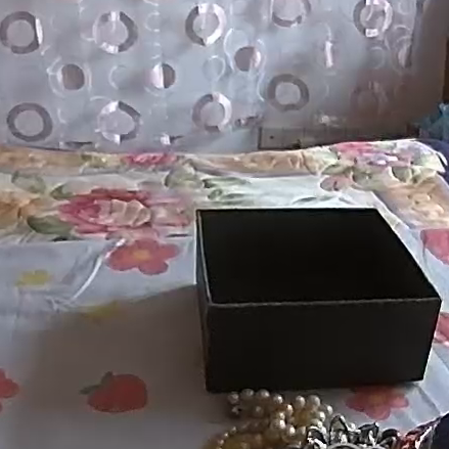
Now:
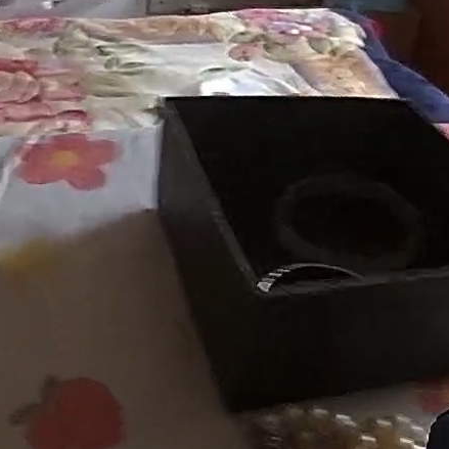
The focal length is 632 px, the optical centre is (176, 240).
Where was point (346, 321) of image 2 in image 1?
[277, 333]
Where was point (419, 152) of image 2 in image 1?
[378, 243]
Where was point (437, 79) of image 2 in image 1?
out of view
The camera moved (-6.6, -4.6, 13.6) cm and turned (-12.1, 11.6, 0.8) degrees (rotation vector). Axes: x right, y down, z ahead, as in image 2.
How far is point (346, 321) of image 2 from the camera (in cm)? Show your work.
In image 1: (277, 333)
Lens distortion: too large to triangulate
Estimated depth ≈ 19.0 cm
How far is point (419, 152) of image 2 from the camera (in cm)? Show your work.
In image 1: (378, 243)
Lens distortion: too large to triangulate
Estimated depth ≈ 28.8 cm
